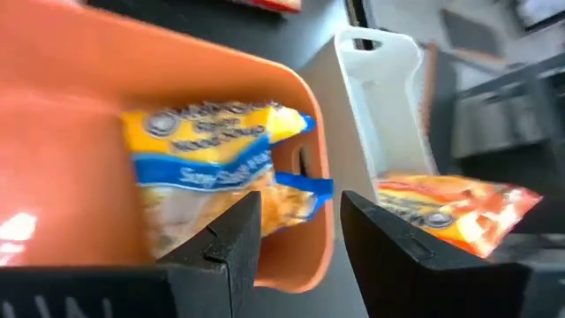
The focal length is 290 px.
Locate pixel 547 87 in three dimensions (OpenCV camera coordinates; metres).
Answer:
(1.957, -0.517, 2.083)

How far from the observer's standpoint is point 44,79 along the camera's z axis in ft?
0.543

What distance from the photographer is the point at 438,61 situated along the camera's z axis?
236.3cm

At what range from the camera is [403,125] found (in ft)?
1.090

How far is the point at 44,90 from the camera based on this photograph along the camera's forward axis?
171mm

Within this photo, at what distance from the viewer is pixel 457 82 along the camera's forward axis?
8.204 ft

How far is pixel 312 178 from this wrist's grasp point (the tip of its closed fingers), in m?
0.079

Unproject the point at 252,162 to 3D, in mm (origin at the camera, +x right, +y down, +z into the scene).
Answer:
(-16, 3, 169)

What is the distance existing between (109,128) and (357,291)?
0.271 m

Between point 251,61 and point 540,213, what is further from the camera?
point 540,213

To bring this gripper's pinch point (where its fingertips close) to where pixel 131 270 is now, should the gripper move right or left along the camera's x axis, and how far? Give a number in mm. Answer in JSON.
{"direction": "left", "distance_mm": 29}

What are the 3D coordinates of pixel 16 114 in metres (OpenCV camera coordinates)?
(-0.151, -0.025, 0.164)

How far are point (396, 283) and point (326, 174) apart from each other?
0.124 metres

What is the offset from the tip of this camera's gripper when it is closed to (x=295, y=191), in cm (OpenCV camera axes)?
(-0.1, 0.2, 7.1)

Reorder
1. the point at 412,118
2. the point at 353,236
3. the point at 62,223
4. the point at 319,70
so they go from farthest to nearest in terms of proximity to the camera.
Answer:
the point at 412,118 → the point at 319,70 → the point at 62,223 → the point at 353,236

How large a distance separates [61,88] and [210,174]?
0.105m

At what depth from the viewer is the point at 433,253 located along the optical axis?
63 mm

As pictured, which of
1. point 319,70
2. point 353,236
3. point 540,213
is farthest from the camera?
point 540,213

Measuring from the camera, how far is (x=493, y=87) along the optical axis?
237.5cm

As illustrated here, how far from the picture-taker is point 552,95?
206.5 cm

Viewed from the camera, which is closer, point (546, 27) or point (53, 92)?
point (53, 92)

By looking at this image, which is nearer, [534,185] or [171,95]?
[171,95]

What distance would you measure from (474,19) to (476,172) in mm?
1841

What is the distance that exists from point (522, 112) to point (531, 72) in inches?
11.81

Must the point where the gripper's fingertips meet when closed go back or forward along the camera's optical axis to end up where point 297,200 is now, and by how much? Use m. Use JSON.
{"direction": "forward", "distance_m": 0.068}

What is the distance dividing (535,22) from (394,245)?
4.758 m

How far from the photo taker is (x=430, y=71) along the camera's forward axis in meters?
2.255
